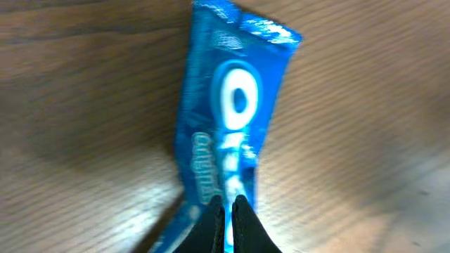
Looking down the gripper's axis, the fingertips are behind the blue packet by 4 cm.
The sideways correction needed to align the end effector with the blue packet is 1 cm right.
